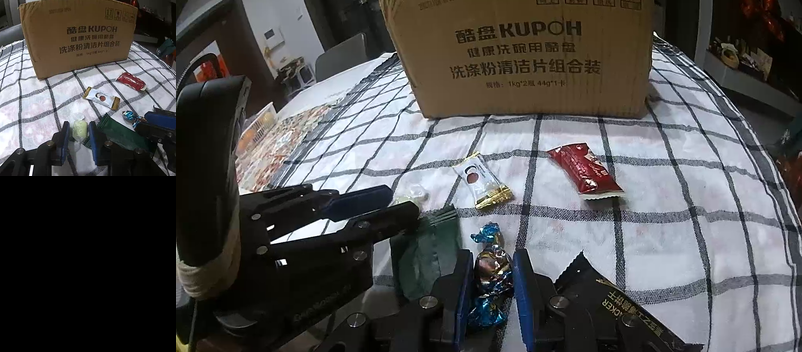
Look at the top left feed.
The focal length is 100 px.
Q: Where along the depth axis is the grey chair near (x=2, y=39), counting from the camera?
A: 40.4 cm
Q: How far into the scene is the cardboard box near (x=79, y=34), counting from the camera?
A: 15.6 cm
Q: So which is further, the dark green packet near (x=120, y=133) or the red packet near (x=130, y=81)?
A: The red packet
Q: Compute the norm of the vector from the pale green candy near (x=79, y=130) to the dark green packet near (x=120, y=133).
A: 5.1 cm
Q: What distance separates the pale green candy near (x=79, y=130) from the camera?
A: 11.4 cm
